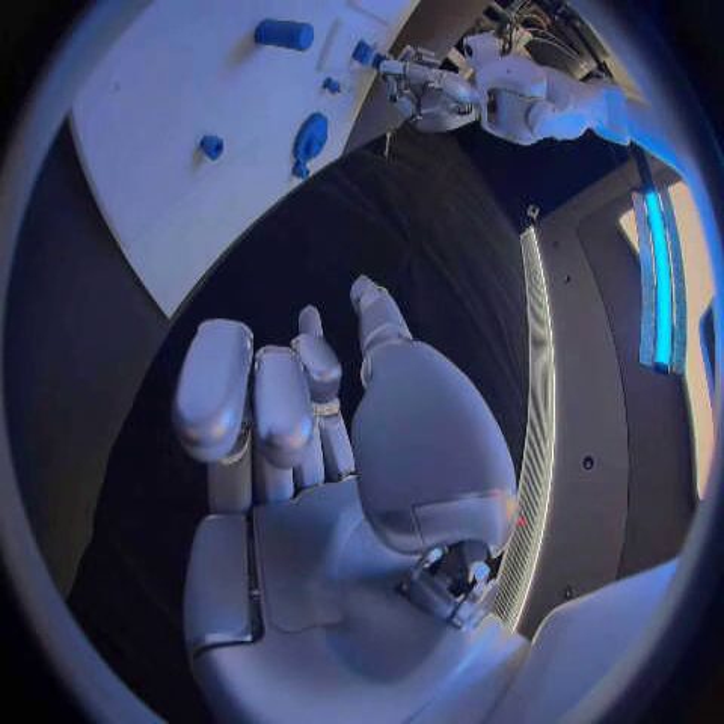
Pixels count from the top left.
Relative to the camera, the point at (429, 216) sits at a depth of 102.7 cm.
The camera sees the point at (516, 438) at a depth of 128.1 cm.
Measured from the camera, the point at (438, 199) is 112.4 cm away.
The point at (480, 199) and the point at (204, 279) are 230.8 cm apart.
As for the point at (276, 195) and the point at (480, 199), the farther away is the point at (480, 199).
